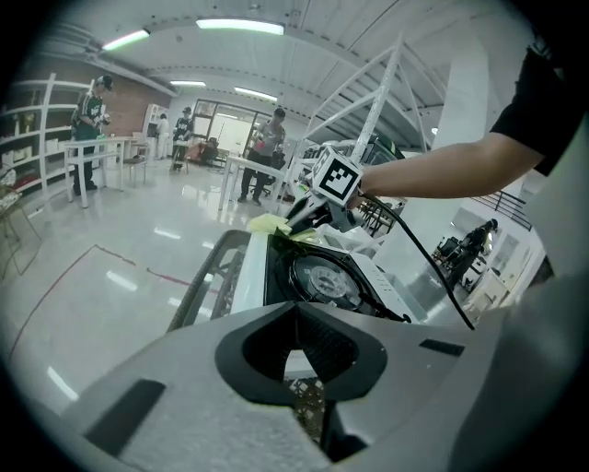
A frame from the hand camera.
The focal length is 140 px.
Prompt: Along the viewing direction, how far away is the surface at <256, 173>?
(a) 96.3 inches (b) 53.1 inches
Response: a

Prompt: Along the viewing direction, how far away is the surface at <332, 300>?
(a) 2.0 inches (b) 7.6 inches (c) 3.9 inches
Response: b

Prompt: Along the viewing direction, how far away is the surface at <317, 323>?
(a) 0.7 inches (b) 3.1 inches (c) 0.3 inches (d) 1.5 inches
Response: b

Prompt: Along the viewing direction, how far away is the surface at <172, 171>?
(a) 105.2 inches (b) 201.1 inches (c) 384.5 inches (d) 55.0 inches
Response: a

